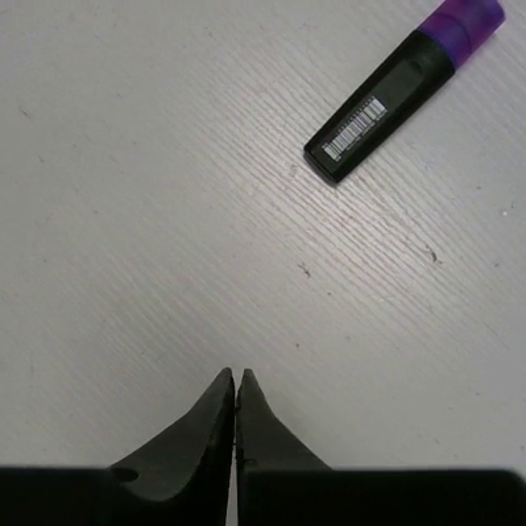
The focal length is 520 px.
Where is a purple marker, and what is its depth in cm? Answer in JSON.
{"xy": [426, 59], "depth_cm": 23.1}
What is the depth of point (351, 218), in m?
0.251
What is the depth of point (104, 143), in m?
0.257
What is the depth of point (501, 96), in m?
0.243
